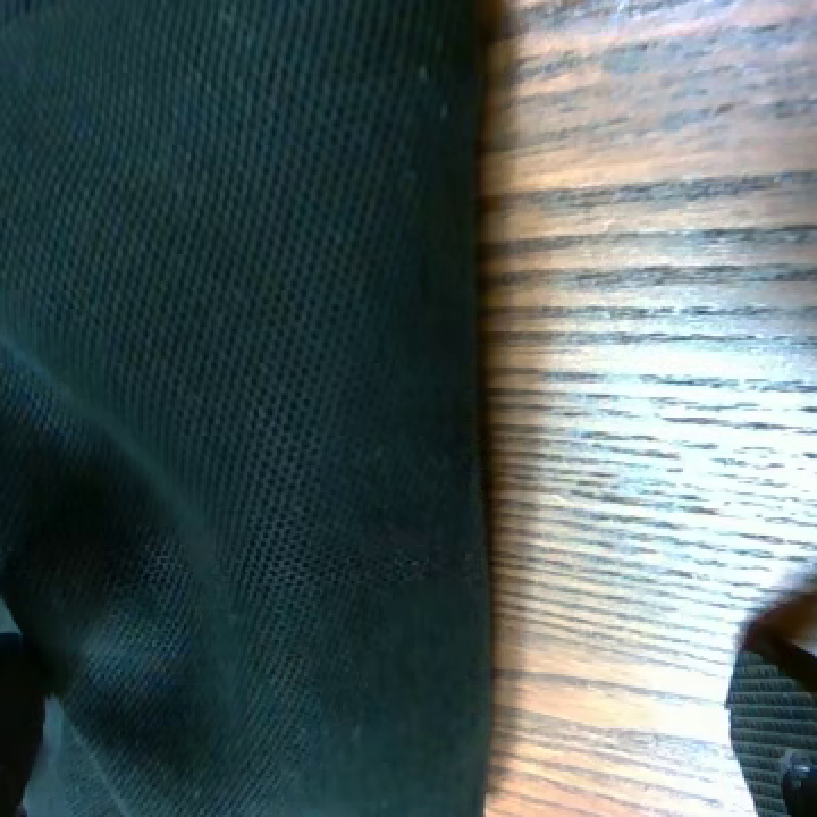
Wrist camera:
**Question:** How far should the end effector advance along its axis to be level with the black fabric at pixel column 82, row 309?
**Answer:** 7 mm.

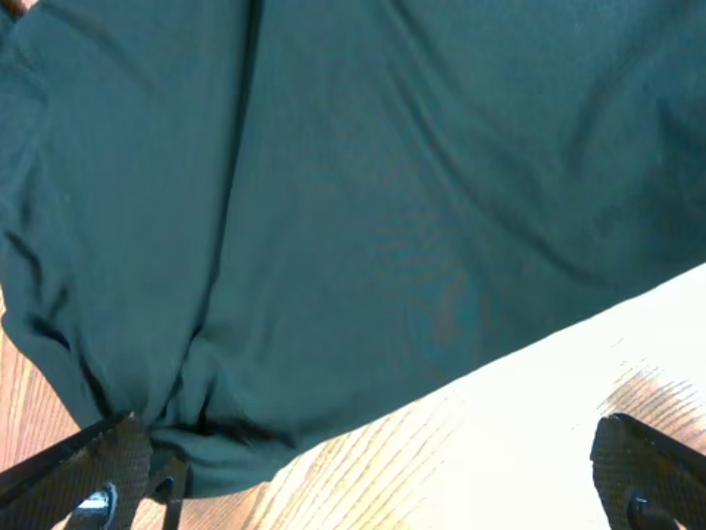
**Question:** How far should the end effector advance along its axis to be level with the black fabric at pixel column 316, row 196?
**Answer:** 219 mm.

